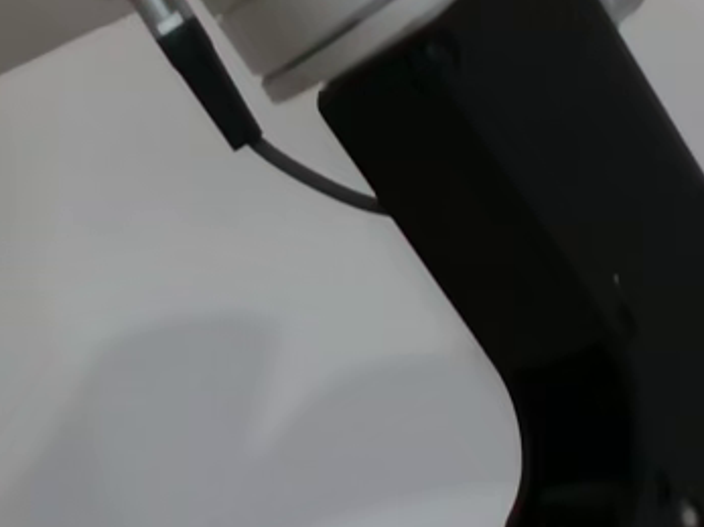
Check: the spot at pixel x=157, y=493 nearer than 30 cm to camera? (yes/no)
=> no
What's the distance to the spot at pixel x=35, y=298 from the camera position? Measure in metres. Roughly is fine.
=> 0.54 m
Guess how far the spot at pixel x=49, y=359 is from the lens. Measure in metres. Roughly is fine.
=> 0.50 m
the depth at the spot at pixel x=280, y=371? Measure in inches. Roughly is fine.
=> 18 in
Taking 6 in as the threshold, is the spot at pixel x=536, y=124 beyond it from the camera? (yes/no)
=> yes
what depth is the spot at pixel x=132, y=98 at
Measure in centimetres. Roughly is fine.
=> 64 cm
